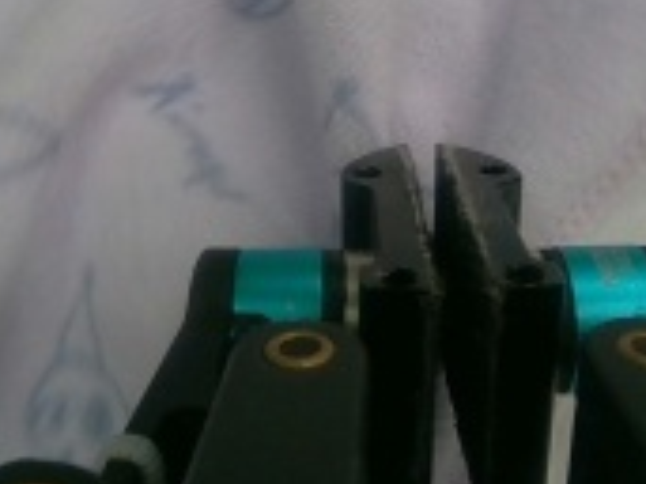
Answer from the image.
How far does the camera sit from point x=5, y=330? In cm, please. Estimated at 11.6cm.
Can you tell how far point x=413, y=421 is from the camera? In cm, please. 8.2cm.
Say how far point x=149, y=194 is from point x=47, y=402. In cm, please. ~3.3cm
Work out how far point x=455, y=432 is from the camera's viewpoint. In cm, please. Roughly 9.3cm from the viewpoint.
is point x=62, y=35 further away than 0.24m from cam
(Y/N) N
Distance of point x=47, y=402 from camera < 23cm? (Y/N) Y
